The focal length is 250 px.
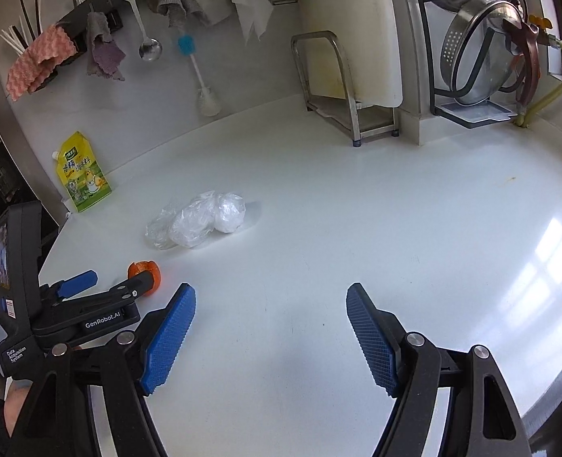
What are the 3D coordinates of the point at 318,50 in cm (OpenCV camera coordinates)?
(6.2, -28.1, 31.6)

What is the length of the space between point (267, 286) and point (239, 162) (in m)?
0.244

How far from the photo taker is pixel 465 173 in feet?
0.788

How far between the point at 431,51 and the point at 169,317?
0.377 m

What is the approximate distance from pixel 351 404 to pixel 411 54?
0.376m

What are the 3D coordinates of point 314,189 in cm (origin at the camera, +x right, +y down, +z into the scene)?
(3.9, -4.5, 28.5)

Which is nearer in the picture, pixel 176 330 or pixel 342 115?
pixel 176 330

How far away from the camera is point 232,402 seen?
0.140 meters

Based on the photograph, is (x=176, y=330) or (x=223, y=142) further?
(x=223, y=142)

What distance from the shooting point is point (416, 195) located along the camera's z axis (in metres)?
0.236

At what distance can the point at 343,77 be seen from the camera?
26.7 cm

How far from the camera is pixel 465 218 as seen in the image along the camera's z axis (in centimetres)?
19.7

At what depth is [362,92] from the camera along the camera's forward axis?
260 millimetres

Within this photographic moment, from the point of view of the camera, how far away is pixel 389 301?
168 mm

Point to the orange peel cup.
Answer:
[146,266]

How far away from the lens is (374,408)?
11.6cm

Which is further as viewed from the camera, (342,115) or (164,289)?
(342,115)

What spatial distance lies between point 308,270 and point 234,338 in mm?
83
